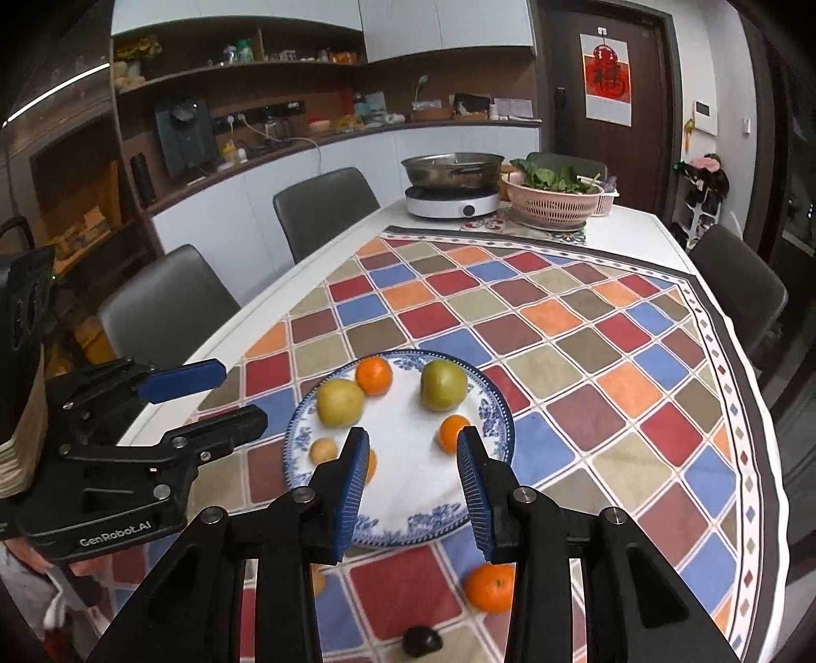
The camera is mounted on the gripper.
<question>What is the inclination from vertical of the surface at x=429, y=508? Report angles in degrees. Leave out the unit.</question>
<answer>71</answer>
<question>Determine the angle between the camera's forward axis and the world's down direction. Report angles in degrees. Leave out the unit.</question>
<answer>52</answer>
